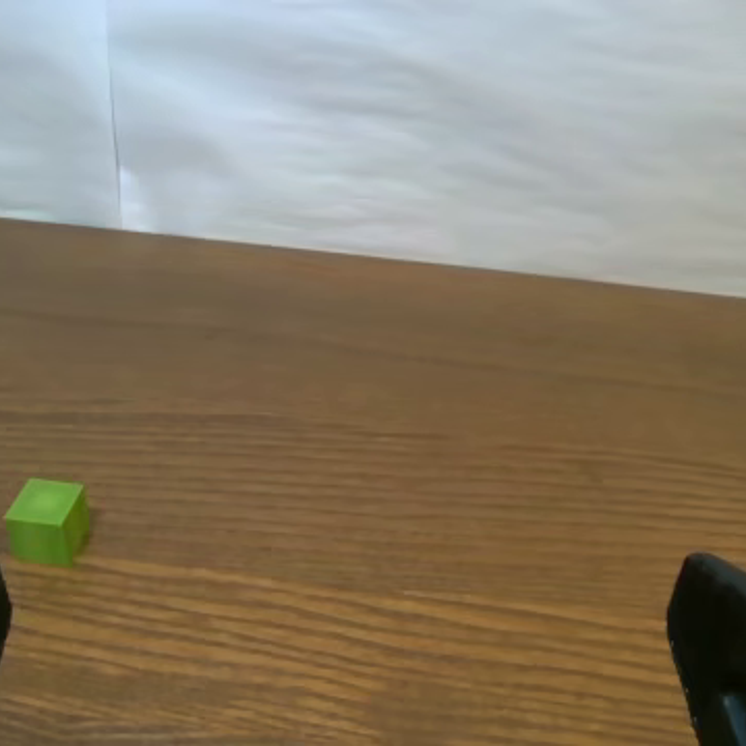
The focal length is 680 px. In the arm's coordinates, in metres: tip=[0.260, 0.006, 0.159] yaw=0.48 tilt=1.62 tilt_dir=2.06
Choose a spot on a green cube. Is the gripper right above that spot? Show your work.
Green cube: at (48, 521)
Where the gripper would land: below the picture
Gap right in the picture: about -0.125 m
Gap up in the picture: about 0.139 m
Picture right, in the arm's axes = (cos(yaw), sin(yaw)) = (cos(0.48), sin(0.48)) = (0.887, 0.462)
Picture up, in the arm's axes = (-sin(yaw), cos(yaw)) = (-0.462, 0.887)
Move = gap right * picture right + gap up * picture up = -0.125 * (0.887, 0.462) + 0.139 * (-0.462, 0.887) = (-0.175, 0.066) m
Goal = tip + move = (0.260, 0.006) + (-0.175, 0.066) = (0.085, 0.072) m
Length of the move = sqrt((-0.175)^2 + 0.066^2) = 0.187 m
Lined up (within 0.02 m)? 0.187 >= 0.02, so no
